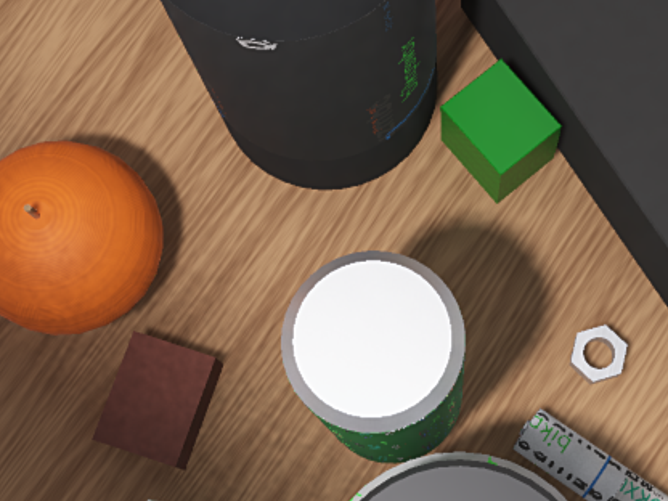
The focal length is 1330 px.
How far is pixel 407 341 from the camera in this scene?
377 mm

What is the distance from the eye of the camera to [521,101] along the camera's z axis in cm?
48.8

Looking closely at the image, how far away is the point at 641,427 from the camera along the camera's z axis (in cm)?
49.7

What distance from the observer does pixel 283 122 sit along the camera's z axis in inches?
17.73

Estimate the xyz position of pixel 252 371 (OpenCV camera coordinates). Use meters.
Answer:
(-0.031, 0.047, 0.515)

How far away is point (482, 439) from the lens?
502 millimetres

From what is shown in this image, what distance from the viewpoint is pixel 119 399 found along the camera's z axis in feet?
1.635

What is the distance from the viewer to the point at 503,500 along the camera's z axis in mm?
375

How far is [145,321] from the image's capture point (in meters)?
0.523

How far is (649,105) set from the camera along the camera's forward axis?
0.471 m
